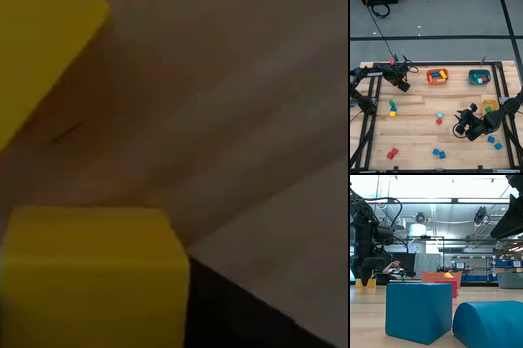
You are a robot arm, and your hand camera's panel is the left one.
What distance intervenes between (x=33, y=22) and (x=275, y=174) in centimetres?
5.8

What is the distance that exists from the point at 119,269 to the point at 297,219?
1.68 inches

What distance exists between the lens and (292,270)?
4.49 inches

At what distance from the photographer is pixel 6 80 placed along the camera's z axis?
6.8cm

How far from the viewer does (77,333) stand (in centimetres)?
8.3

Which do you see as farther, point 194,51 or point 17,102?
point 194,51

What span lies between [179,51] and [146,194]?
27mm

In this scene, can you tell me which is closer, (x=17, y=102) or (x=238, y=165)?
(x=17, y=102)

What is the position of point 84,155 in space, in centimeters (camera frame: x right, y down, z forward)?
(-1.7, -0.4, 10.3)

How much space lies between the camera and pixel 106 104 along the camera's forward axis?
10.1 cm

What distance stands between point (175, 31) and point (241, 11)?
0.038ft

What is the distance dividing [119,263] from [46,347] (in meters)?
0.018

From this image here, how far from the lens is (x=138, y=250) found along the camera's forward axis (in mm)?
87

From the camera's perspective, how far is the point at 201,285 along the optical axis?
0.303 feet

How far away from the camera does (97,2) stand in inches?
2.67

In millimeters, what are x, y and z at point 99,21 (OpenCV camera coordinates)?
(-9, -19, 68)

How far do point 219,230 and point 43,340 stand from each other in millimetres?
42

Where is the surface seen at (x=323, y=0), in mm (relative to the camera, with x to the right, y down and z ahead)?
(24, -29, 102)

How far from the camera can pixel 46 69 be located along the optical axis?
0.224ft

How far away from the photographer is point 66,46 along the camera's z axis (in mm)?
68

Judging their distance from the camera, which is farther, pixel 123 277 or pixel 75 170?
pixel 75 170
